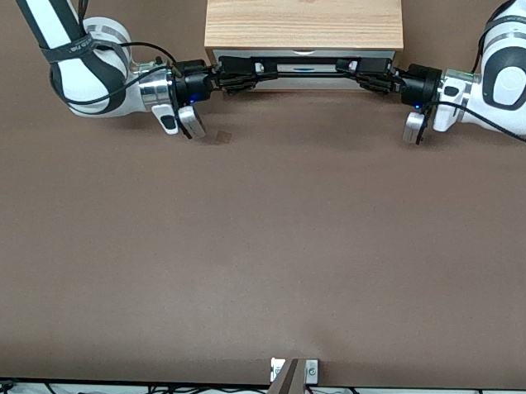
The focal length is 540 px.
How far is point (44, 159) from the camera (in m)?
1.092
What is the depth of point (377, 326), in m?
0.994
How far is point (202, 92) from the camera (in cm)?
94.4
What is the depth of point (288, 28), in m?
0.949
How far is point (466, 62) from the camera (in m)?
1.166
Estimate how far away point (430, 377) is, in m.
0.966
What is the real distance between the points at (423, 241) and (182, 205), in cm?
47.6
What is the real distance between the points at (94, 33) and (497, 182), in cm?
79.4
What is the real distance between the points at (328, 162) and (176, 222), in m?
0.322
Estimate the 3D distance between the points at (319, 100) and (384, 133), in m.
0.151
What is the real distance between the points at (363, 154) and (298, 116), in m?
0.157
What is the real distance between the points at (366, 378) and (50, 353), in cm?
57.0
